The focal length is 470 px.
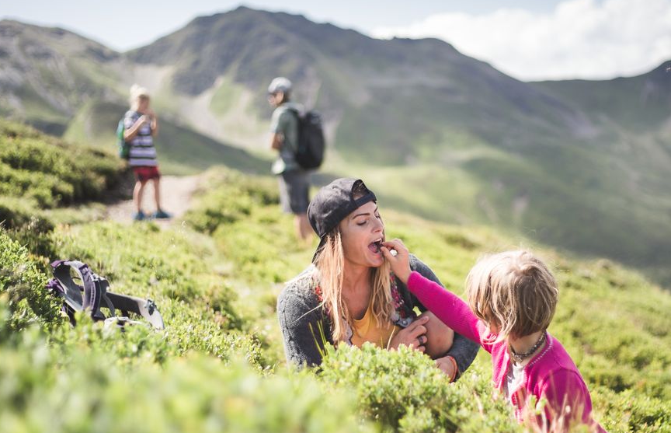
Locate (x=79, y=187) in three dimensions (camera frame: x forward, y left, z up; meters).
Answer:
(13.63, 6.85, 0.75)

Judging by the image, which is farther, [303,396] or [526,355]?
[526,355]

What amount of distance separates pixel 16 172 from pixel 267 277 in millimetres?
6918

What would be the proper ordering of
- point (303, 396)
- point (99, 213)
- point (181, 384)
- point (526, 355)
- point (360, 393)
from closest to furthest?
1. point (181, 384)
2. point (303, 396)
3. point (360, 393)
4. point (526, 355)
5. point (99, 213)

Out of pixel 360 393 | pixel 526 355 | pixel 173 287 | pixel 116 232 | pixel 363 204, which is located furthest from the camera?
pixel 116 232

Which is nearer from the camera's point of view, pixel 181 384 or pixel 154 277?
pixel 181 384

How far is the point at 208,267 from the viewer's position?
9077 mm

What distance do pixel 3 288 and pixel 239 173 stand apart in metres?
17.0

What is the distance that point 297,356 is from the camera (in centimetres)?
439

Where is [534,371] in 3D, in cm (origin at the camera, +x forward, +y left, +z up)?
(355, -158, -124)

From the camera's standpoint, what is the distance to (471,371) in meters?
4.86

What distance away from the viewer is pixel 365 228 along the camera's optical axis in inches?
181

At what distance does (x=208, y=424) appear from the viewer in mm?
1453

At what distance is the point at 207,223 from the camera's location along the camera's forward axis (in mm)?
12929

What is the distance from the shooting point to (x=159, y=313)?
497cm

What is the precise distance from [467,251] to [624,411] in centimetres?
1086

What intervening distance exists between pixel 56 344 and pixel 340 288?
235cm

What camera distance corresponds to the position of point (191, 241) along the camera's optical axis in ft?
33.6

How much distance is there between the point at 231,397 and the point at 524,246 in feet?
10.9

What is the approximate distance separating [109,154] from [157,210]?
9088mm

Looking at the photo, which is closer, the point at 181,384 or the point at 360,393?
the point at 181,384

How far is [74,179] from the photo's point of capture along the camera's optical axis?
1359 centimetres

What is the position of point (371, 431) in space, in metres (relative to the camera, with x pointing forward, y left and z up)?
(2.29, -0.18, -1.07)
